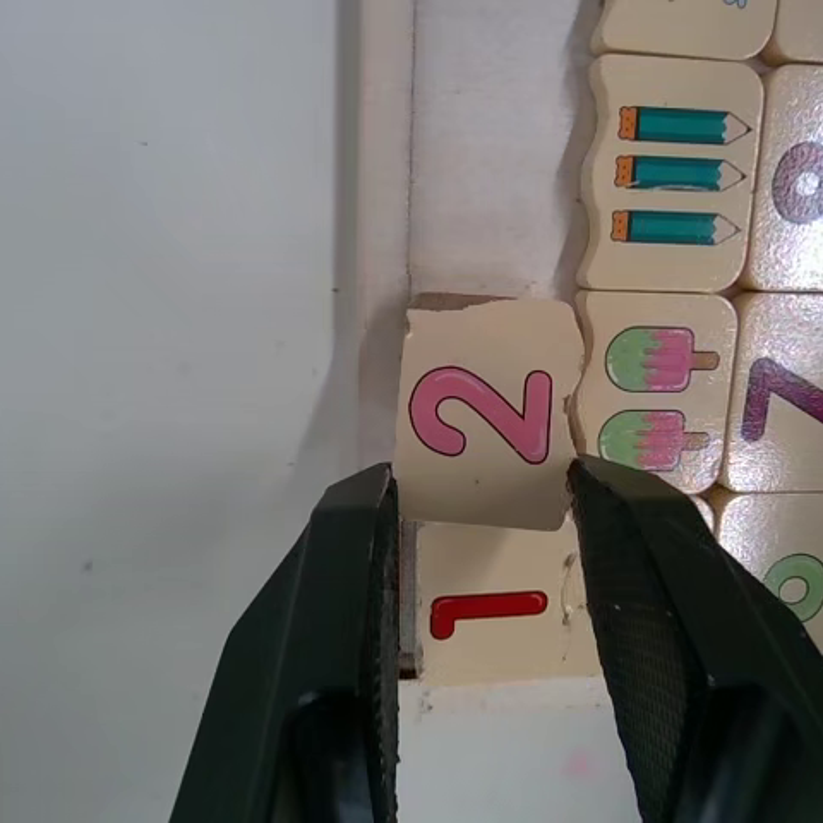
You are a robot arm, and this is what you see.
Question: Verify: width of the tile at (671, 162) > 0.5 inches?
Answer: yes

Question: How far is the tile at (671, 162) from where the picture was taken? Answer in inches. Roughly is fine. Just the number.
Answer: 4

